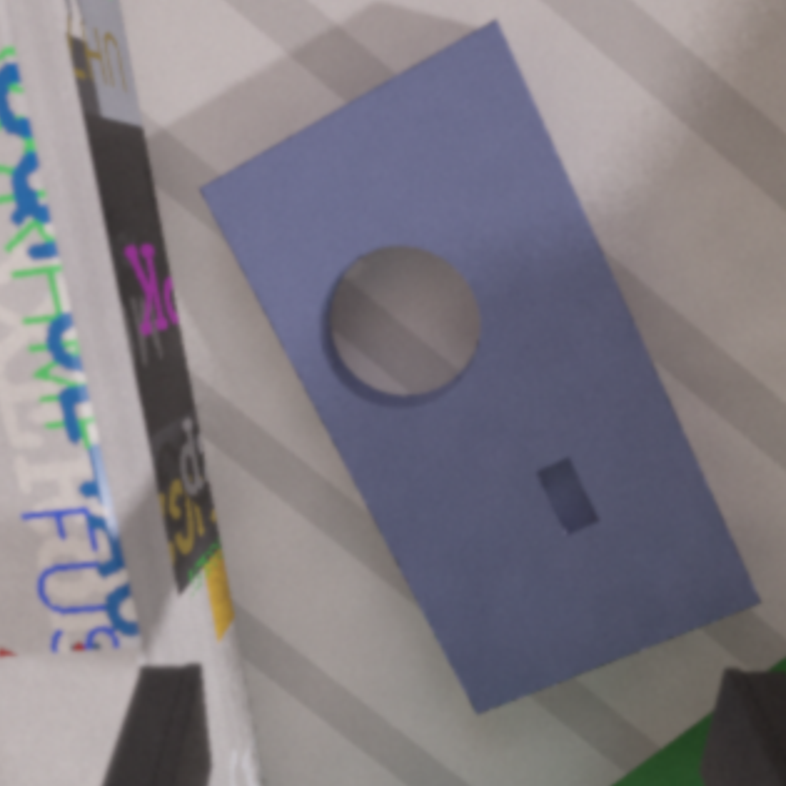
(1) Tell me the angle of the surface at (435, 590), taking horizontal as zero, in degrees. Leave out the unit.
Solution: 0
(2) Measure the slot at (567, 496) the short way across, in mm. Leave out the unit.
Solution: 5
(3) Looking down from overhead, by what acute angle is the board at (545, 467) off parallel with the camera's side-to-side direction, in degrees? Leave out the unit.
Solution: 63
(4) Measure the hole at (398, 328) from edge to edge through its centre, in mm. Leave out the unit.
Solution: 24
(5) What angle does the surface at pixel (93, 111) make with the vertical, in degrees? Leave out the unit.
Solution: 0
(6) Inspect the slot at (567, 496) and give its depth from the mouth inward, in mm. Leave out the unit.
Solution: 3
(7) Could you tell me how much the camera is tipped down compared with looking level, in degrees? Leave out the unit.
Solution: 78
